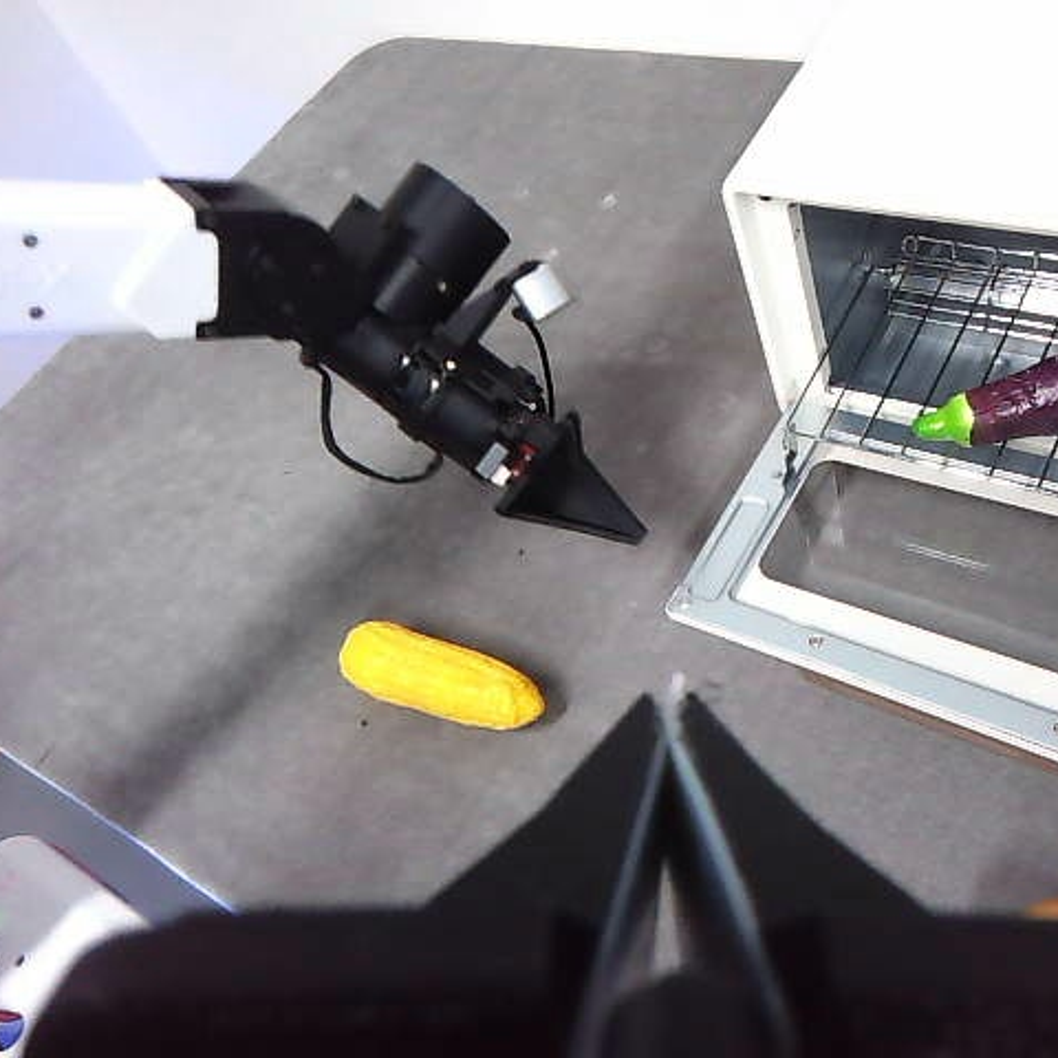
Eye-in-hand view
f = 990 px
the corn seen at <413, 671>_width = 3.9 cm
